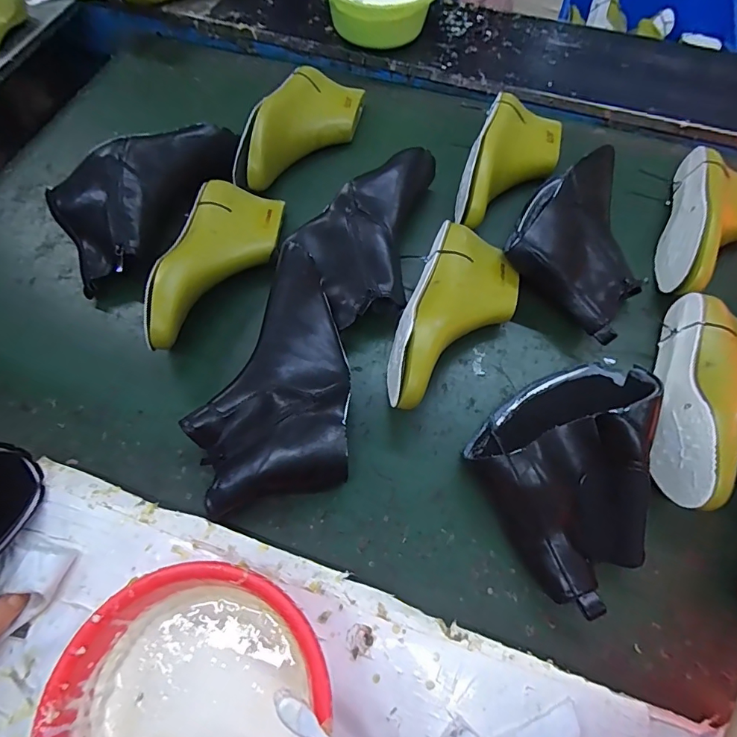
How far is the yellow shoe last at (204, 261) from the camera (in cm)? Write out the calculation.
Edge pixels: (252, 193), (156, 350)
Physical size ≈ 22.2 cm
Apparent size = √((252 - 156)² + (350 - 193)²) = 184 px
Focal length ≈ 440 px
Depth = focal length × physical size / apparent size = 440 × 22.2 / 184 = 53.1 cm
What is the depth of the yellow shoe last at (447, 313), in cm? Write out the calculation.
Edge pixels: (475, 232), (397, 409)
Physical size ≈ 21.7 cm
Apparent size = √((475 - 397)² + (409 - 232)²) = 193 px
Depth = focal length × physical size / apparent size = 440 × 21.7 / 193 = 49.5 cm
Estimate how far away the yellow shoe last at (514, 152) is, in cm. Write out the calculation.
Edge pixels: (515, 96), (455, 223)
Physical size ≈ 18.8 cm
Apparent size = √((515 - 455)² + (223 - 96)²) = 140 px
Depth = focal length × physical size / apparent size = 440 × 18.8 / 140 = 59.1 cm
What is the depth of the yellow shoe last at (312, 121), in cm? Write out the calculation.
Edge pixels: (247, 157), (364, 90)
Physical size ≈ 19.4 cm
Apparent size = √((364 - 247)² + (157 - 90)²) = 135 px
Depth = focal length × physical size / apparent size = 440 × 19.4 / 135 = 63.2 cm
